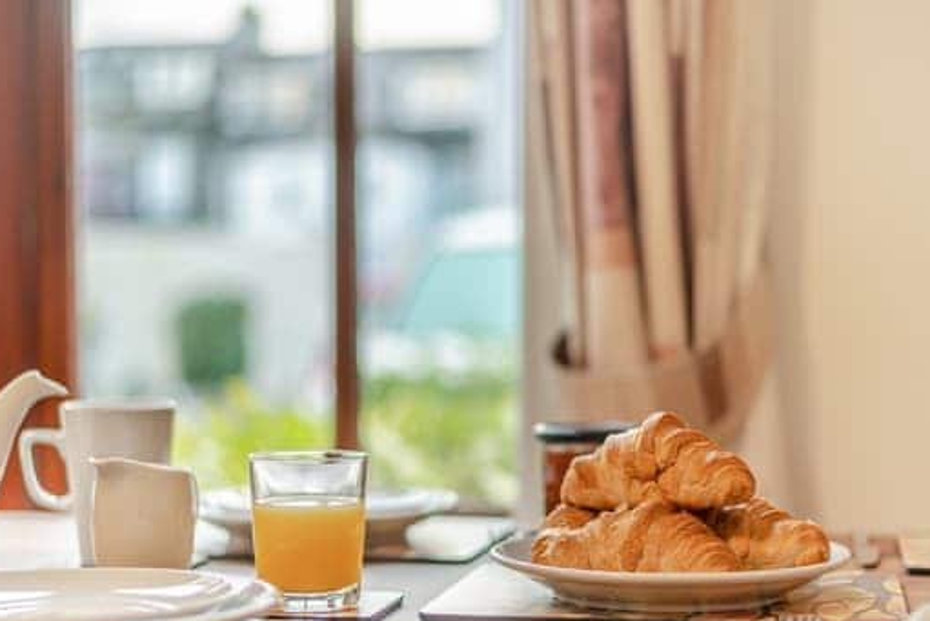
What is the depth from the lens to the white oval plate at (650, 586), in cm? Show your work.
Opposite edges: (491, 554), (840, 565)
Real size parallel to the image plane ≈ 24.5 cm
Size in pixels = √((840 - 491)² + (565 - 554)²) = 349 px
Focal length ≈ 1570 px
Depth = focal length · real size / size in pixels = 1570 · 24.5 / 349 = 110.2 cm
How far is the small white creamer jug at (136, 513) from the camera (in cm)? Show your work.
Opposite edges: (143, 462), (143, 568)
Real size parallel to the image plane ≈ 8.2 cm
Size in pixels = 568 - 462 = 106 px
Depth = focal length · real size / size in pixels = 1570 · 8.2 / 106 = 121.5 cm
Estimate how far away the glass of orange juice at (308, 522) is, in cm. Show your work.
Opposite edges: (307, 451), (307, 613)
Real size parallel to the image plane ≈ 12.0 cm
Size in pixels = 613 - 451 = 162 px
Depth = focal length · real size / size in pixels = 1570 · 12.0 / 162 = 116.3 cm
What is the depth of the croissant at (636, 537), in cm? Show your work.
Opposite edges: (531, 550), (733, 552)
Real size parallel to the image plane ≈ 14.6 cm
Size in pixels = √((733 - 531)² + (552 - 550)²) = 202 px
Depth = focal length · real size / size in pixels = 1570 · 14.6 / 202 = 113.5 cm
